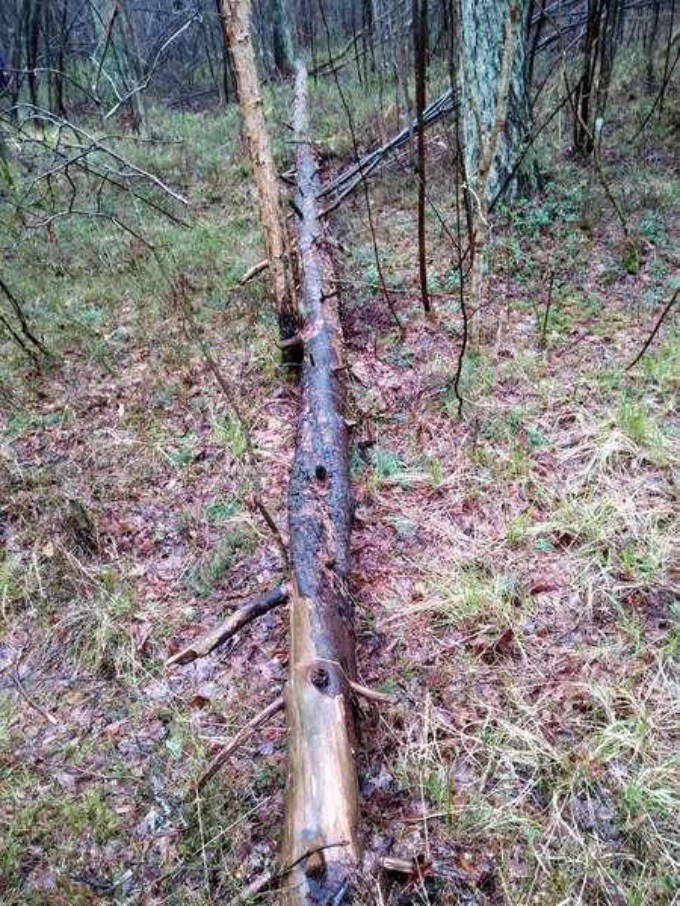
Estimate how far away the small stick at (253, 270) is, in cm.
491.2
